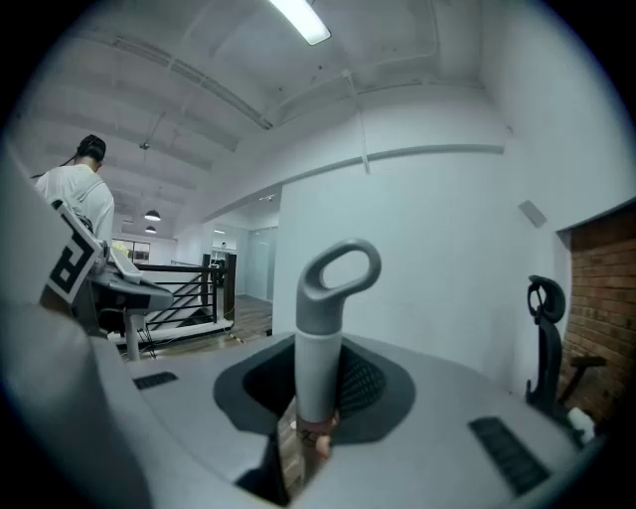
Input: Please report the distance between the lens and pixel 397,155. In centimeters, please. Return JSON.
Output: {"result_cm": 105.8}
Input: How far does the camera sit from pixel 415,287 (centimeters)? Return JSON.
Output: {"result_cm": 94.2}
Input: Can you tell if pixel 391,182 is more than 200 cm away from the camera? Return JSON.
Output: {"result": false}
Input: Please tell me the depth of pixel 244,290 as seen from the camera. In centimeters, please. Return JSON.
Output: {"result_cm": 509.3}
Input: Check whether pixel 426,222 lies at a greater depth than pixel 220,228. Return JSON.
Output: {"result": false}
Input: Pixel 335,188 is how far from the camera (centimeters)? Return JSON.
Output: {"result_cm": 133.9}
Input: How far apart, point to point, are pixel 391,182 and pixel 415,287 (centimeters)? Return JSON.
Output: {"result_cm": 84.5}
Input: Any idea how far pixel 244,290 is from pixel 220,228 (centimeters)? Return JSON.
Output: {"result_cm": 237.2}
